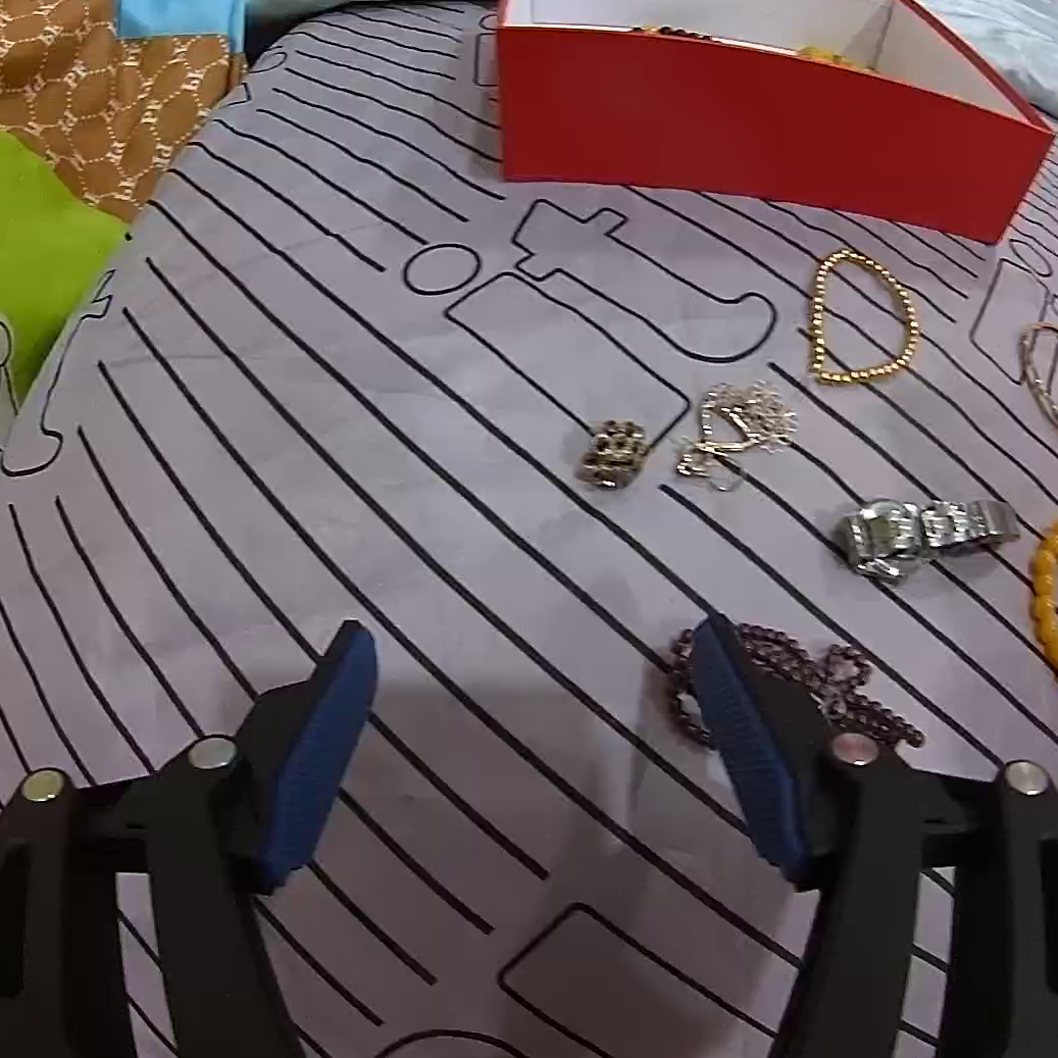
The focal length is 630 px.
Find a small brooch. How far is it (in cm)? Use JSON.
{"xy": [611, 453], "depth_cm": 15.5}
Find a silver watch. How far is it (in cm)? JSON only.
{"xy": [917, 530], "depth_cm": 14.2}
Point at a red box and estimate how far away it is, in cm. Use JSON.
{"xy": [735, 105], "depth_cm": 18.4}
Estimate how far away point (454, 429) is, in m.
0.170
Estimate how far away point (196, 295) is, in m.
0.195
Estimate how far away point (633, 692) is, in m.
0.137
